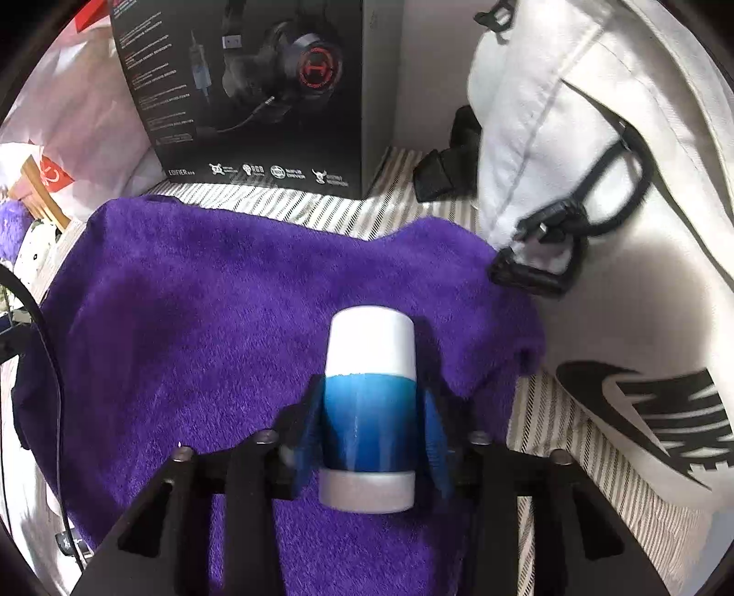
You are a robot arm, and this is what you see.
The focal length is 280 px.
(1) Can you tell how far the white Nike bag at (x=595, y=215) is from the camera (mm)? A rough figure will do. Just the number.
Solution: 59
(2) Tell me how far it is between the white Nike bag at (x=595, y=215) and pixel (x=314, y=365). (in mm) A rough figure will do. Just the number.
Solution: 129
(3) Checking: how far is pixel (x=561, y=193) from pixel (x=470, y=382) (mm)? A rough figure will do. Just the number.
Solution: 80
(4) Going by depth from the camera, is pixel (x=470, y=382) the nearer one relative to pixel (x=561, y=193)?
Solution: no
